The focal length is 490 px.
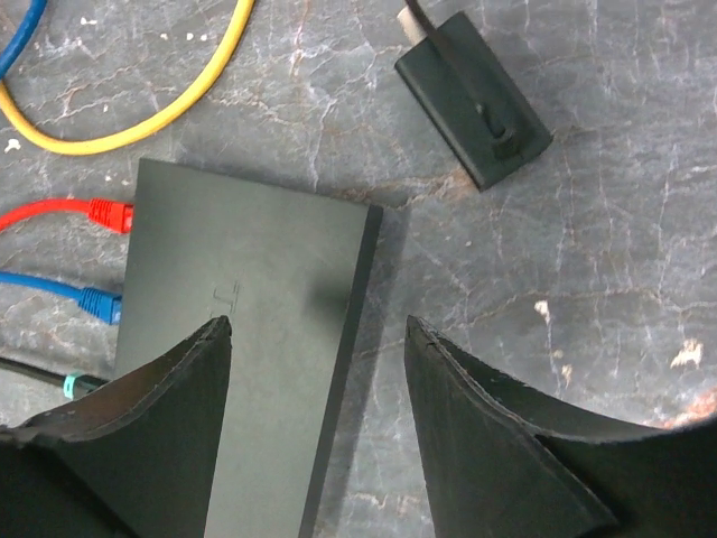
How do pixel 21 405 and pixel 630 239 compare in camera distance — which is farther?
pixel 21 405

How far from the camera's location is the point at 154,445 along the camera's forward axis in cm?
7.7

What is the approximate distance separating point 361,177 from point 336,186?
0.011 meters

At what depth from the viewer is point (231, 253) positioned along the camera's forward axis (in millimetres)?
185

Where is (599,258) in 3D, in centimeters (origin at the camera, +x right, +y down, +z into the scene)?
(8.4, -0.4, 17.5)

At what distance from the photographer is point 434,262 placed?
0.190 metres

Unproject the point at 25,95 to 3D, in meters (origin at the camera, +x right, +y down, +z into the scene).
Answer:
(-0.171, -0.089, 0.234)

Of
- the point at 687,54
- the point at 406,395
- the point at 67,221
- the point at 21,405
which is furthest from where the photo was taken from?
the point at 21,405

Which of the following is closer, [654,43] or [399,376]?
[654,43]

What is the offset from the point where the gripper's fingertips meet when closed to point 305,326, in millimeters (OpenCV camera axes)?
(-7, 4, 31)

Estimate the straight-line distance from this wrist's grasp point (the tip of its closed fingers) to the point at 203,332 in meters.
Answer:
0.037

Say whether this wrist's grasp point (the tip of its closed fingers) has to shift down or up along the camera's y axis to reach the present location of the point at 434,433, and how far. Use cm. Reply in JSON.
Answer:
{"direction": "down", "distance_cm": 2.0}

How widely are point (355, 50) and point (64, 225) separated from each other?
169mm

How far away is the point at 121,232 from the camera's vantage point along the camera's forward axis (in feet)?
0.682

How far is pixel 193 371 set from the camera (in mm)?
101

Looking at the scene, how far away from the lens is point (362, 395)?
0.204 meters

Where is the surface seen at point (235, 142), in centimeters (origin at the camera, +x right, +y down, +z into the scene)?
(-5.3, -5.5, 20.6)

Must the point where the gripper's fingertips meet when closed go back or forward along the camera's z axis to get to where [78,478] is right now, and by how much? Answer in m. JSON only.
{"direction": "back", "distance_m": 0.095}

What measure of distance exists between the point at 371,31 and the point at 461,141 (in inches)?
2.72

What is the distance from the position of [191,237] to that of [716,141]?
0.607 feet

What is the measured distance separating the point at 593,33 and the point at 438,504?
157mm

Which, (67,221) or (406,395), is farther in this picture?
(67,221)

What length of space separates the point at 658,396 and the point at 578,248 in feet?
0.190

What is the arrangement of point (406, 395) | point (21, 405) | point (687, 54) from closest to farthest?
point (687, 54) < point (406, 395) < point (21, 405)

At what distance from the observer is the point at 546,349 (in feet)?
0.601

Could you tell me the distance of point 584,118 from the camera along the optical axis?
0.172 m

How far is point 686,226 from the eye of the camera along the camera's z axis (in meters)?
0.168
